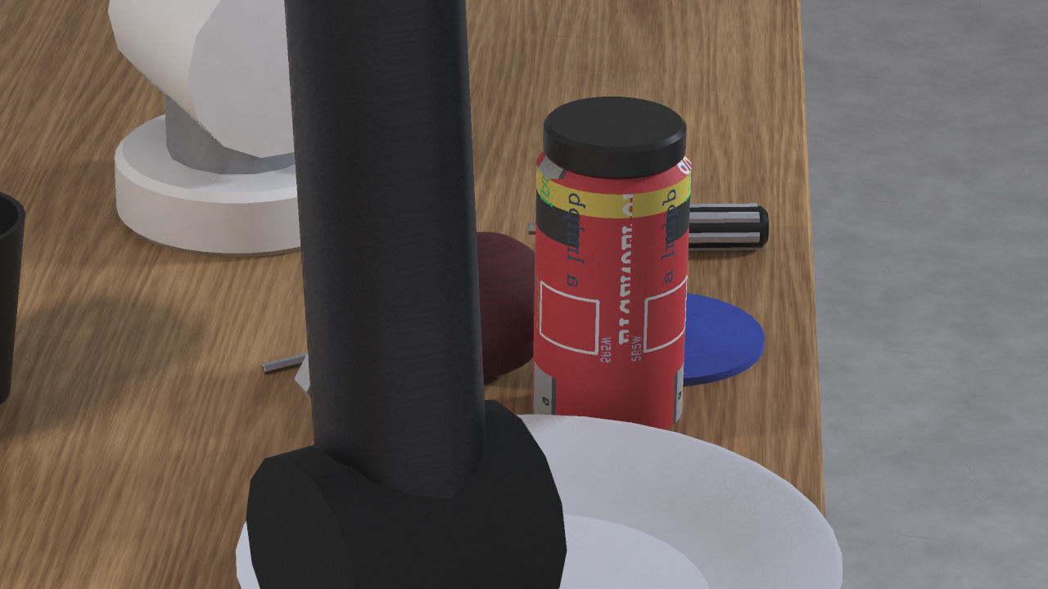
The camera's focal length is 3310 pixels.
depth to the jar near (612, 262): 142 centimeters
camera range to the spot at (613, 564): 136 centimeters
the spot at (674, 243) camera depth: 143 centimeters
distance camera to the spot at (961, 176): 351 centimeters
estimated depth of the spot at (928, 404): 302 centimeters
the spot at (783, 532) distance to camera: 136 centimeters
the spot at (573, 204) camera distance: 141 centimeters
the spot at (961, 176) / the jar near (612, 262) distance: 213 centimeters
